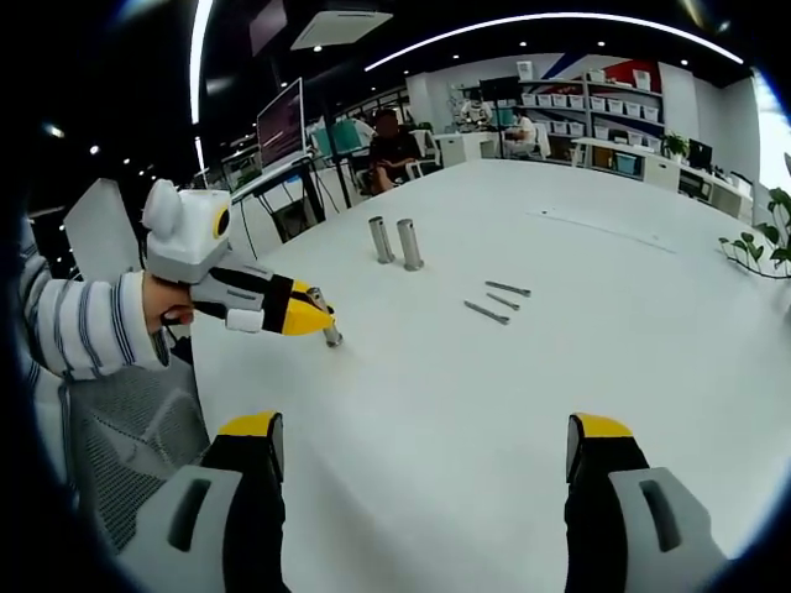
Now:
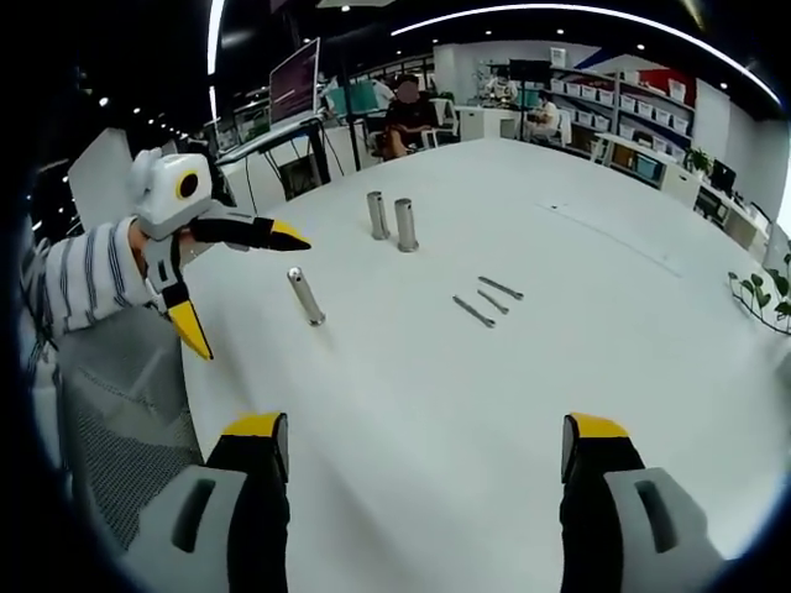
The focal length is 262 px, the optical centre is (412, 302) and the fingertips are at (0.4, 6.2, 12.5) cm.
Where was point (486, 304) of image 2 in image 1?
[496, 304]
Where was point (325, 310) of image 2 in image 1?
[341, 331]
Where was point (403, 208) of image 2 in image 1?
[405, 227]
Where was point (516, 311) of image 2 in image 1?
[525, 308]
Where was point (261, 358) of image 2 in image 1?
[281, 384]
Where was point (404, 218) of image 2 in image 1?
[408, 237]
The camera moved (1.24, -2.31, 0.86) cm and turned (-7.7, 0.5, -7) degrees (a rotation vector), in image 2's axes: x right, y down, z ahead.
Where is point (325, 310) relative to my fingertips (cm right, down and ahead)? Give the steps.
Match in image 1: (341, 331)
Lens distortion: small
With the camera's turn undone = (341, 331) rotated by (7.7, -0.5, 7) degrees = (338, 287)
Parallax in y = 287 - 310 = -23 px
Pixels from centre = 287 - 302 = -15 px
Depth = (focal length · move down - pixels from centre · move ahead) / parallax = (262 · (-2.31) - (-15) · 0.86) / (-23) = (-605.22 - (-12.9)) / (-23) = -592.32 / (-23) = 25.8 cm
Right of the camera ≈ -8.9 cm
Down from the camera ≈ 0.9 cm
Offset = (right, down, depth) - fingertips = (-8.9, 0.9, 25.8) - (0.4, 6.2, 12.5) = (-9.3, -5.3, 13.3) cm
Would closing now pinch that exact spot? no
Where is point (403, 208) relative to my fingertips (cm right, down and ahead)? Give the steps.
Match in image 1: (405, 227)
Lens distortion: too large to triangulate
Estimated depth ≈ 28.1 cm
Right of the camera ≈ -1.0 cm
Down from the camera ≈ -10.6 cm
Offset = (right, down, depth) - fingertips = (-1.0, -10.6, 28.1) - (0.4, 6.2, 12.5) = (-1.4, -16.8, 15.6) cm
Would closing now pinch that exact spot? no
